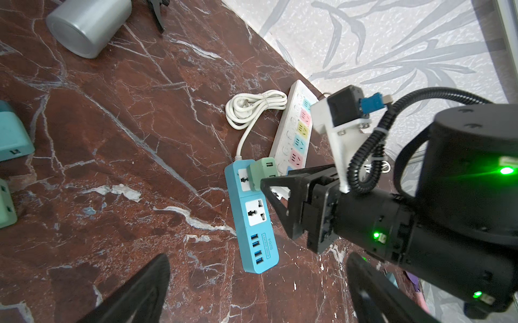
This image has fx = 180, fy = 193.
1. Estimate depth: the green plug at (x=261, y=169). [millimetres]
Around 263 mm.
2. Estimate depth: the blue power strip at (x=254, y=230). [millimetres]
Around 273 mm.
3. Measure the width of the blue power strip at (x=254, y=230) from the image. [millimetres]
Around 56 mm.
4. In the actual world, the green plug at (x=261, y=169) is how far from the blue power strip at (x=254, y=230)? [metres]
Around 0.087 m.
